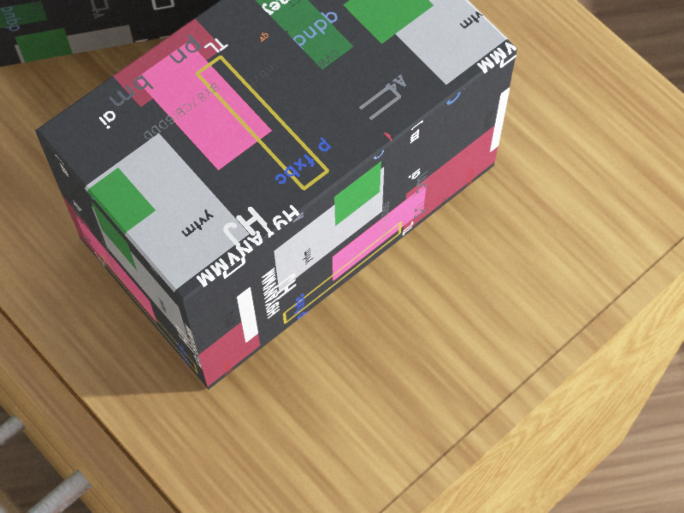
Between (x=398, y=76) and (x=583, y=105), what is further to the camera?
(x=583, y=105)

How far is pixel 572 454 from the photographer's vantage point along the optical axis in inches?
24.42

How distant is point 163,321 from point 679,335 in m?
0.241

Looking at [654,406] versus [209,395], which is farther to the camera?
[654,406]

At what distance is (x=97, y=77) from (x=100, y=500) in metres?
0.159

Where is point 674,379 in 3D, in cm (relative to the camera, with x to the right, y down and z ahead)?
(17.2, 6.4, 76.2)

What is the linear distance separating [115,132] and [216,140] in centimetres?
2.8

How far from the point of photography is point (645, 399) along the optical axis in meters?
0.678

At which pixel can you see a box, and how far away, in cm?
(275,157), 39.7 cm

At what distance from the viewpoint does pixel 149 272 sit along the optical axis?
1.299 feet

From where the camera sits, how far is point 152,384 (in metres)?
0.450

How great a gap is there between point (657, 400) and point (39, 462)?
318 millimetres

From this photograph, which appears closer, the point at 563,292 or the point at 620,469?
the point at 563,292

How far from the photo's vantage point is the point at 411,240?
469 mm

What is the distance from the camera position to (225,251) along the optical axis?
0.386 meters

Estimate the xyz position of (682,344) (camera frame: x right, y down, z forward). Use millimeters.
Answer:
(179, 46, 770)

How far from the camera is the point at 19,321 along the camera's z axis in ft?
1.505

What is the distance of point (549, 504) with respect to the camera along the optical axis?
27.91 inches
